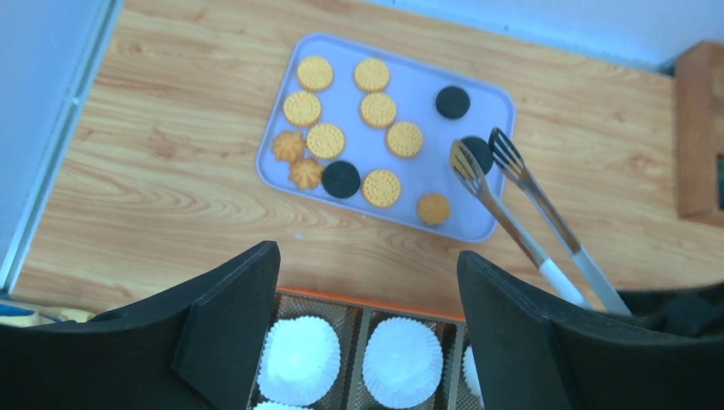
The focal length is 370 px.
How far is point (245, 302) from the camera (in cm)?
11.3
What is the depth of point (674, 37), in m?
0.531
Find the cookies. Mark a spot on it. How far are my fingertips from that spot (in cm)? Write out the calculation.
Where the fingertips would meet: pixel (366, 254), depth ≈ 14.9 cm
Cookies: pixel (326, 140), depth ≈ 45.8 cm
Ahead = object depth − fingertip depth = 45.8 − 14.9 = 30.9 cm
Right of the fingertips ≈ -5.1 cm
Down from the fingertips ≈ -10.3 cm
Distance = √(ahead² + right² + down²) = √(30.9² + (-5.1)² + (-10.3)²) = 33.0 cm
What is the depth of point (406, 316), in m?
0.402
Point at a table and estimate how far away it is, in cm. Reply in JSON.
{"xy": [171, 197], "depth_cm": 43.3}
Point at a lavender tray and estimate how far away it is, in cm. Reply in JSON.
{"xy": [418, 81], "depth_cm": 50.3}
